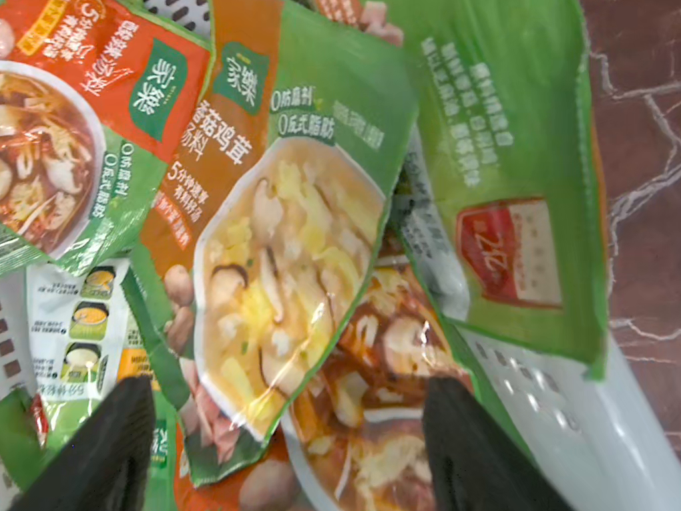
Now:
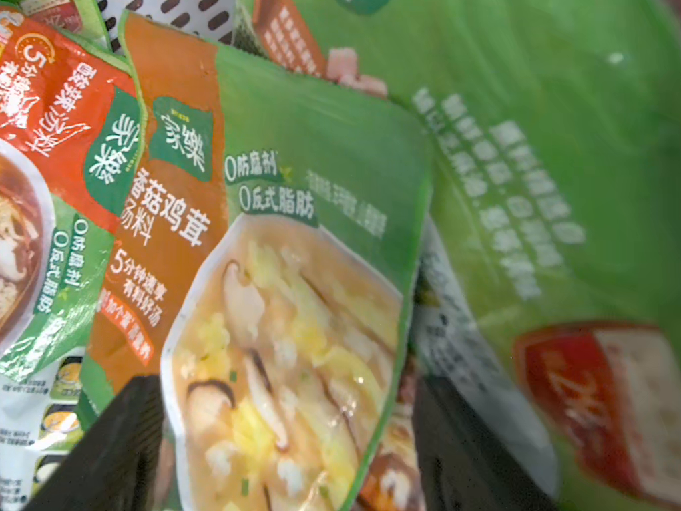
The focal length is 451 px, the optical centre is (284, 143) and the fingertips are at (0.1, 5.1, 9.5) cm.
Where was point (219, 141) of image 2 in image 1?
[271, 79]
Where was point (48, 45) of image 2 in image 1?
[100, 4]
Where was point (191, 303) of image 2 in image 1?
[226, 207]
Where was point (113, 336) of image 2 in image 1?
[161, 226]
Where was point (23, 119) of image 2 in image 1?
[79, 64]
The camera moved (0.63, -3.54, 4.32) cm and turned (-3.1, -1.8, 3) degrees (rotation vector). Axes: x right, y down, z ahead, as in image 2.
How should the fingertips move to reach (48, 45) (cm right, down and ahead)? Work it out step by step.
In image 1: (100, 4)
Lens distortion: small
With the camera's turn undone = (100, 4) rotated by (3.1, 1.8, -3) degrees = (106, -12)
Parallax in x = 106 - 48 = 58 px
Pixels from centre = 106 - 284 = -178 px
Depth = (focal length × move right - pixels from centre × move ahead) / parallax = (451 × 0.63 - (-178) × 4.32) / 58 = (284.13 - (-768.96)) / 58 = 1053.09 / 58 = 18.2 cm
Right of the camera ≈ -9.6 cm
Down from the camera ≈ -3.7 cm
Offset = (right, down, depth) - fingertips = (-9.6, -3.7, 18.2) - (0.1, 5.1, 9.5) = (-9.7, -8.8, 8.7) cm
Between the fingers? no
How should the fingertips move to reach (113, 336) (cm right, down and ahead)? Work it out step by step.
In image 1: (161, 226)
Lens distortion: small
With the camera's turn undone = (161, 226) rotated by (3.1, 1.8, -3) degrees = (181, 206)
Parallax in y = 206 - 336 = -130 px
Pixels from centre = 206 - 143 = 63 px
Depth = (focal length × move down - pixels from centre × move ahead) / parallax = (451 × (-3.54) - 63 × 4.32) / (-130) = (-1596.54 - 272.16) / (-130) = -1868.7 / (-130) = 14.4 cm
Right of the camera ≈ -5.5 cm
Down from the camera ≈ 5.7 cm
Offset = (right, down, depth) - fingertips = (-5.5, 5.7, 14.4) - (0.1, 5.1, 9.5) = (-5.6, 0.6, 4.9) cm
Between the fingers? no
